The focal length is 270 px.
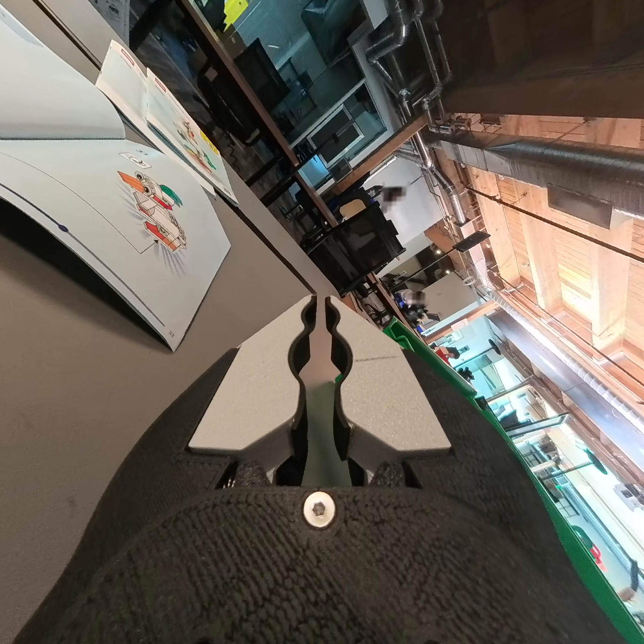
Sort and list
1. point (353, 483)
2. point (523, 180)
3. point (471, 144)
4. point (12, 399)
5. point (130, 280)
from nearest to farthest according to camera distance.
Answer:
point (12, 399)
point (130, 280)
point (353, 483)
point (523, 180)
point (471, 144)

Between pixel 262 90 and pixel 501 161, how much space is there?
2.789 m

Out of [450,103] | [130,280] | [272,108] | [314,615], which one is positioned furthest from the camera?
[450,103]

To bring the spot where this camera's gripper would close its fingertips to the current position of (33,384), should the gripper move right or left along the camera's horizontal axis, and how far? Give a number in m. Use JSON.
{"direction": "left", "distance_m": 0.099}

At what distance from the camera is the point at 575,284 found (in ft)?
15.808

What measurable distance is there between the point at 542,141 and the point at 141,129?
3842mm

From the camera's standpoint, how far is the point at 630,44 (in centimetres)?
210.5

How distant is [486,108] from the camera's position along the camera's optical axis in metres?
3.353

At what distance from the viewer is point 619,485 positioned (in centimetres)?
453.5

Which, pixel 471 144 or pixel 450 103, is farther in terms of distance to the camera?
pixel 450 103

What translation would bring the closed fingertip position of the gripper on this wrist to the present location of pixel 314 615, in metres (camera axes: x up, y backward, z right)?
(-0.056, 0.114, -0.001)

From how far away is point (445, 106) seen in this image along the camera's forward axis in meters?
4.095

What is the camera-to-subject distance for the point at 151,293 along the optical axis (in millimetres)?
146

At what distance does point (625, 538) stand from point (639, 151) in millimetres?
5556

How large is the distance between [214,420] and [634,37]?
12.633 ft

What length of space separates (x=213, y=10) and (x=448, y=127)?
4.047m

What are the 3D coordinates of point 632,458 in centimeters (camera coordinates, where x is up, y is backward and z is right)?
(-206.0, -409.3, 469.7)

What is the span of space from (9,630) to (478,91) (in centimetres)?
493.0

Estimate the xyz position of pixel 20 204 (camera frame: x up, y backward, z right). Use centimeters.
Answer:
(4.6, -10.5, -11.7)

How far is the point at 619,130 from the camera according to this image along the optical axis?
100.06 inches

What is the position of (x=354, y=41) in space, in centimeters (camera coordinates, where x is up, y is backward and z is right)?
(433.0, -416.4, 49.9)

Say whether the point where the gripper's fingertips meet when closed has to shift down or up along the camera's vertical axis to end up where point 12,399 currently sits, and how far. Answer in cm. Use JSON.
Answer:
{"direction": "down", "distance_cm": 3.8}

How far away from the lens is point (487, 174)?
15.725ft

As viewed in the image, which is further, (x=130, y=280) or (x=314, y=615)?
(x=130, y=280)

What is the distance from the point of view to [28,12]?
215mm

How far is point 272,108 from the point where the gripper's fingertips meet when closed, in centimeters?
316.4
